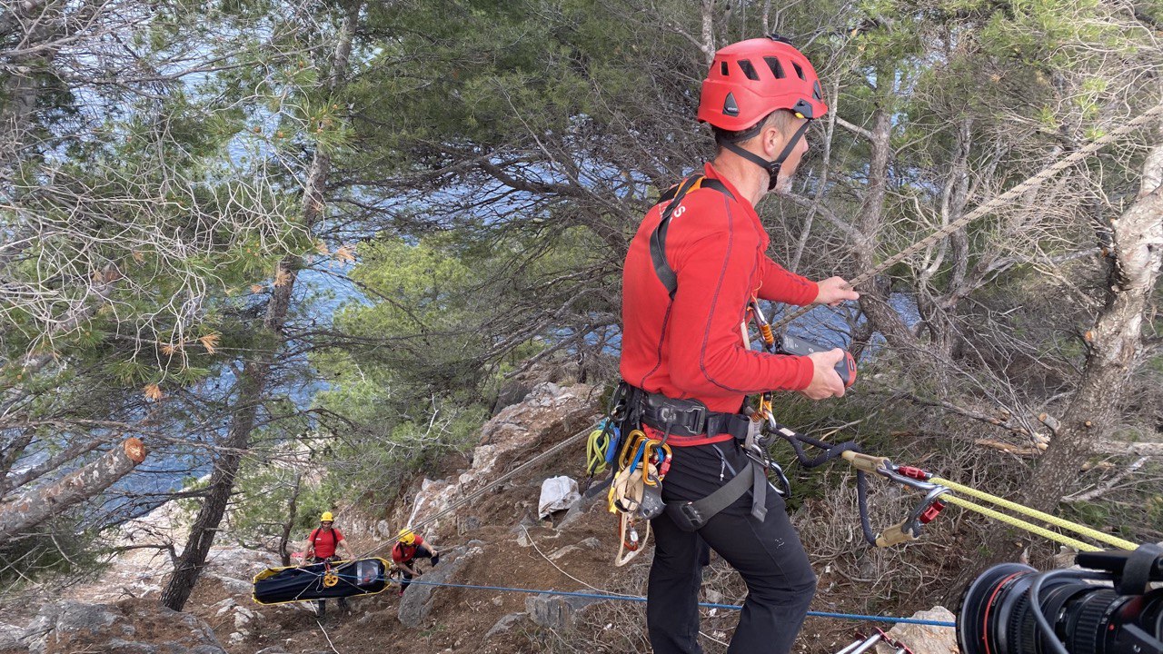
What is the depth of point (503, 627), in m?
5.572
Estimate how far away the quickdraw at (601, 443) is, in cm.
286.7
